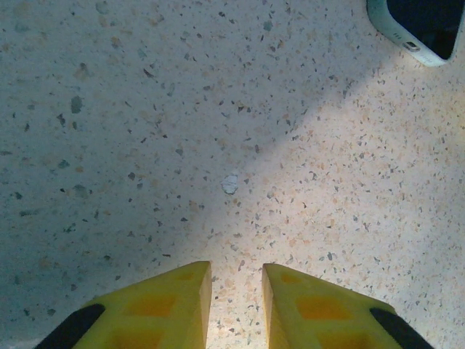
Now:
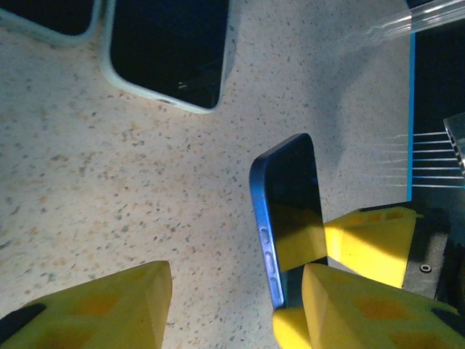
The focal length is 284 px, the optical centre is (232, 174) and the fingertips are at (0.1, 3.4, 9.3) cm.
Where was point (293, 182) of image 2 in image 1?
out of view
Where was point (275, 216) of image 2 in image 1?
out of view
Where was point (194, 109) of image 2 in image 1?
[431, 57]
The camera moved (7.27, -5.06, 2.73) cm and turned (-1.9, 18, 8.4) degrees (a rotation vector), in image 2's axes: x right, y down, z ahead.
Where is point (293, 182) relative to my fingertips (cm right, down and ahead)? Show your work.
Same point in image 1: out of view, so can't triangulate
Depth ≈ 14.7 cm
Right of the camera = (x - centre x) · depth / focal length = (293 - 232) · 14.7 / 284 = 3.2 cm
Down from the camera = (y - centre y) · depth / focal length = (182 - 174) · 14.7 / 284 = 0.4 cm
Offset = (right, down, depth) - fingertips = (3.2, 0.4, 14.7) - (0.1, 3.4, 9.3) = (3.1, -3.0, 5.4) cm
Would closing now pinch that exact spot? no
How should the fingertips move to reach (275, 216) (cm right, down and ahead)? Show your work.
Same point in image 1: out of view, so can't triangulate
Depth ≈ 12.9 cm
Right of the camera = (x - centre x) · depth / focal length = (275 - 232) · 12.9 / 284 = 2.0 cm
Down from the camera = (y - centre y) · depth / focal length = (216 - 174) · 12.9 / 284 = 1.9 cm
Offset = (right, down, depth) - fingertips = (2.0, 1.9, 12.9) - (0.1, 3.4, 9.3) = (1.9, -1.5, 3.6) cm
Would closing now pinch that exact spot? no
